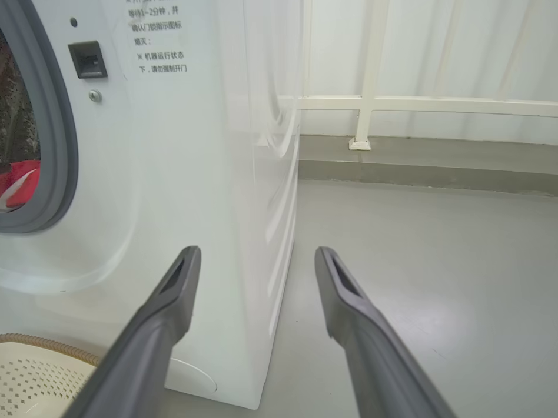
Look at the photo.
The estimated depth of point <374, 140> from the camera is 108.7 centimeters.
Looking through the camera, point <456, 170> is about 91.4 centimeters away.
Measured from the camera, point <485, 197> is 87.7 centimeters away.
